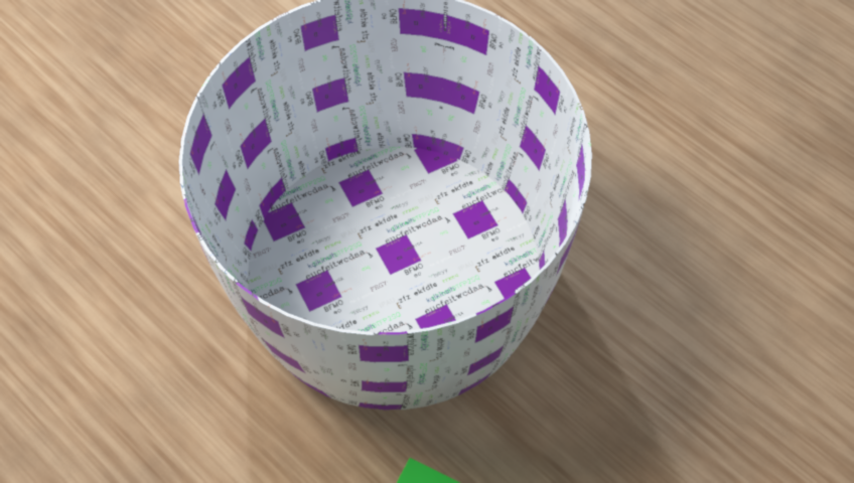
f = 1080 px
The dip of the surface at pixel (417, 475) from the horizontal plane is 0°.
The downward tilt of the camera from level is 61°.
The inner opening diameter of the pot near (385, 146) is 245 mm.
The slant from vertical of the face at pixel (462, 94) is 6°.
